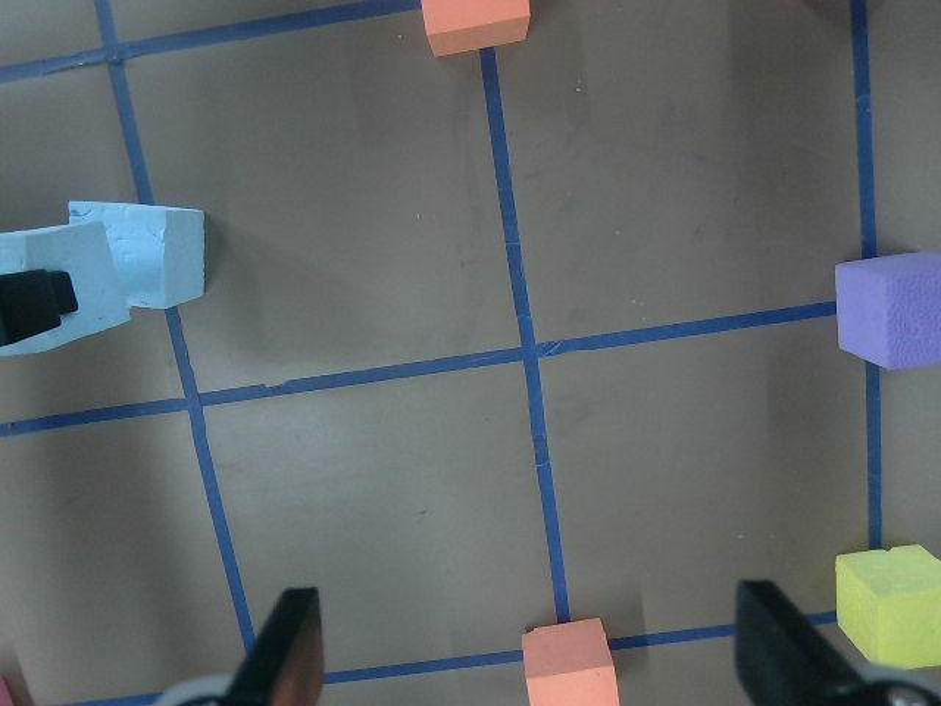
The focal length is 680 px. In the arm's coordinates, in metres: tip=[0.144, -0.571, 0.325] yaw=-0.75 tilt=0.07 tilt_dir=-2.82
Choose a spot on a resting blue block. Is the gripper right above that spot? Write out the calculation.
Resting blue block: pixel (155, 241)
Spot straight below the gripper: (506, 365)
Gap right in the image ≈ -0.211 m
Gap up in the image ≈ 0.090 m
Image right, in the arm's axes = (cos(yaw), sin(yaw)) = (cos(-0.75), sin(-0.75)) = (0.732, -0.682)
Image up, in the arm's axes = (-sin(yaw), cos(yaw)) = (0.682, 0.732)
Move = gap right × image right + gap up × image up = -0.211 × (0.732, -0.682) + 0.090 × (0.682, 0.732) = (-0.093, 0.210) m
New position = tip + move = (0.144, -0.571) + (-0.093, 0.210) = (0.051, -0.361) m
Distance to move = √((-0.093)² + 0.210²) = 0.230 m
Lined up (within 0.02 m)? 0.230 ≥ 0.02, so no
